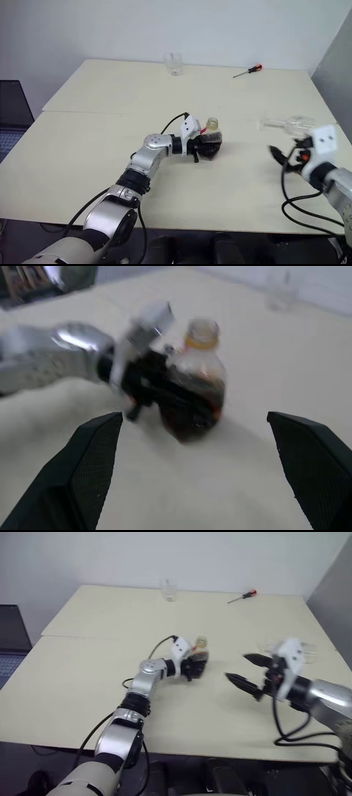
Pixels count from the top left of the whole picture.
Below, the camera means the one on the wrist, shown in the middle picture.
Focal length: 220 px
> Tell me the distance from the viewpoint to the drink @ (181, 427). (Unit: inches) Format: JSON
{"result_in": 10.3}
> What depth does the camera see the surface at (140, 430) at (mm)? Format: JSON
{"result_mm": 292}
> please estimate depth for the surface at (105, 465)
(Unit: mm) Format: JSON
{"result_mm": 80}
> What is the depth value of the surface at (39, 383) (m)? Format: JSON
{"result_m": 0.244}
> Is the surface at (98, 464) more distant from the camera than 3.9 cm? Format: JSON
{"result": true}
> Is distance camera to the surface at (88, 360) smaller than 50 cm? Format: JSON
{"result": true}
